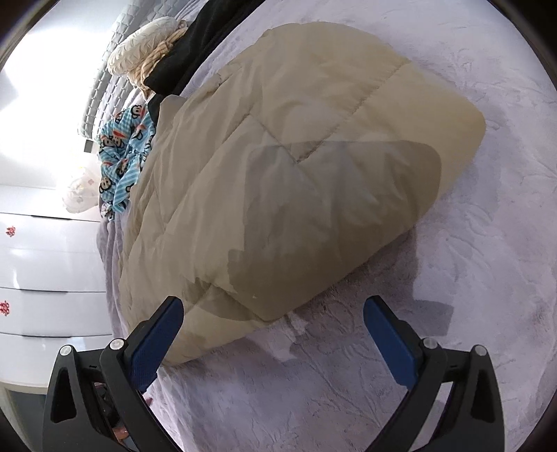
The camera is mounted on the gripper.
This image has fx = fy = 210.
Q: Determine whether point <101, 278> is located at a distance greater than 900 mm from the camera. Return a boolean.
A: true
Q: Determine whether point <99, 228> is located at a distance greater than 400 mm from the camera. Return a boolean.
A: true
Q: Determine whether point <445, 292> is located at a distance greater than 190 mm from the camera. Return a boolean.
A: false
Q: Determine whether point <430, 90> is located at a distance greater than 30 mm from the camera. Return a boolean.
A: true
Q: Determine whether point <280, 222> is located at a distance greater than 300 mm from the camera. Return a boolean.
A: false
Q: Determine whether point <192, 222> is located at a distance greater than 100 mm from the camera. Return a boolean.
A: true
